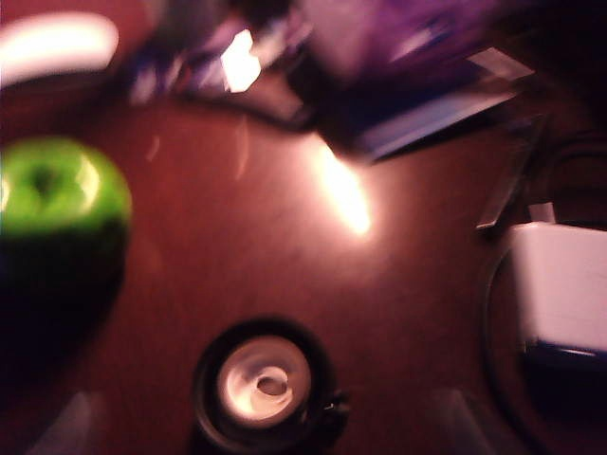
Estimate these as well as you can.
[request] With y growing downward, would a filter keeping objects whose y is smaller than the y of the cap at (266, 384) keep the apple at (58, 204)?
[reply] Yes
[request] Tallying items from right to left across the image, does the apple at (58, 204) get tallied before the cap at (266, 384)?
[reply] No
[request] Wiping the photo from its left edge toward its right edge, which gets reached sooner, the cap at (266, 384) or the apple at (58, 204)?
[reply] The apple
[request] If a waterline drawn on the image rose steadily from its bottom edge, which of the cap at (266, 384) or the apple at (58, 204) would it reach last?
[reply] The apple
